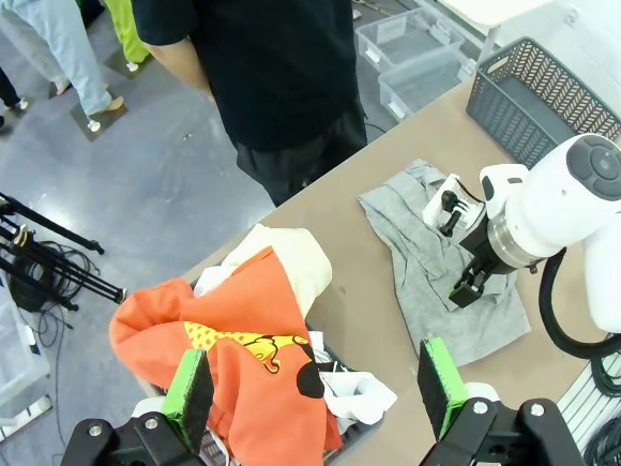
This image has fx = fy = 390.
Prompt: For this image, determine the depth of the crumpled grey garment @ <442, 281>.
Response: 60.4 centimetres

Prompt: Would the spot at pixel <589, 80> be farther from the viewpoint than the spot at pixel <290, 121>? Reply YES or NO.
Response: YES

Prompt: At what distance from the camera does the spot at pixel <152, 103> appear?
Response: 193.5 centimetres

